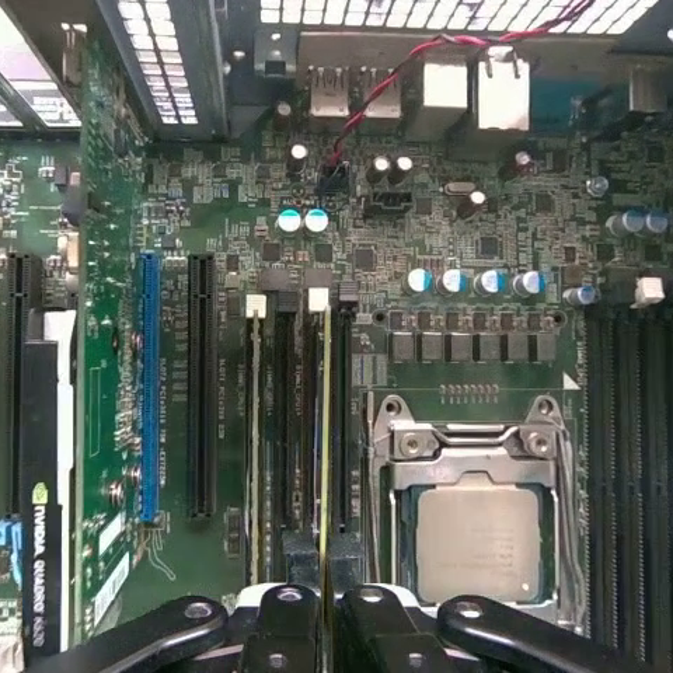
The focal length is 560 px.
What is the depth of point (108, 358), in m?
0.14
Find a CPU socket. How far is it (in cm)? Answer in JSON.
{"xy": [484, 540], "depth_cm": 19.2}
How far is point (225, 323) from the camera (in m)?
0.20
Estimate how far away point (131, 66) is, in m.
0.15
